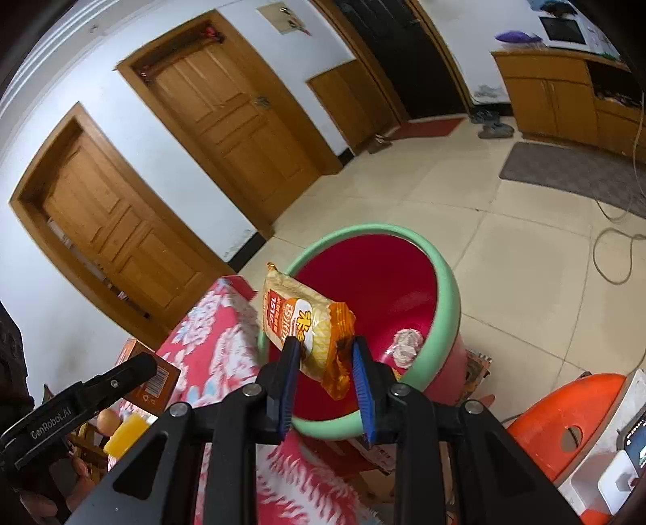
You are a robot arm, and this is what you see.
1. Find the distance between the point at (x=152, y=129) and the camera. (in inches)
46.8 inches
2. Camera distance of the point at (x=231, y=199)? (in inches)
67.2 inches
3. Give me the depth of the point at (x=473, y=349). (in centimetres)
60.2 centimetres
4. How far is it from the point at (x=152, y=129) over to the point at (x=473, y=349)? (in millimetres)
2160 millimetres
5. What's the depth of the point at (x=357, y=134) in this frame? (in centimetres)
207.8 centimetres
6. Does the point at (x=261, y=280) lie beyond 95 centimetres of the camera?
Yes
